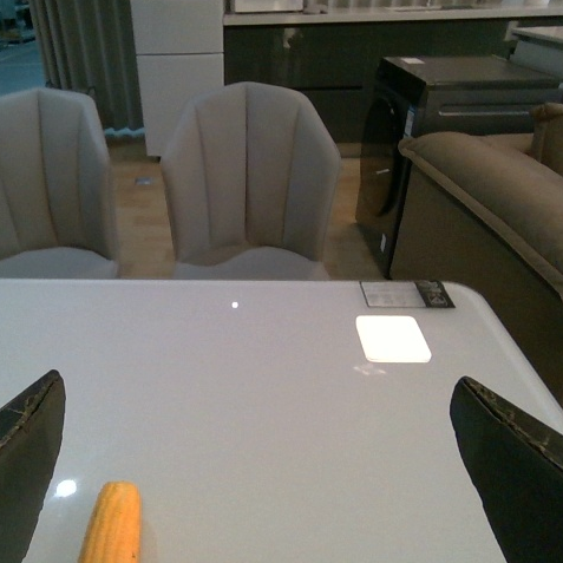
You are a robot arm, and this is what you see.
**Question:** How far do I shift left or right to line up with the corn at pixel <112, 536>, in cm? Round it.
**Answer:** left: 9 cm

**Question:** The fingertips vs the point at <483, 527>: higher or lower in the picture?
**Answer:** higher

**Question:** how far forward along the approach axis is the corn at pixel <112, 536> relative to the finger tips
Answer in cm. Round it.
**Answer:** 14 cm

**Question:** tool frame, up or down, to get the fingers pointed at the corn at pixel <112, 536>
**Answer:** down

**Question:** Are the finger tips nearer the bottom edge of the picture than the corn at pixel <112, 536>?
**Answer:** no

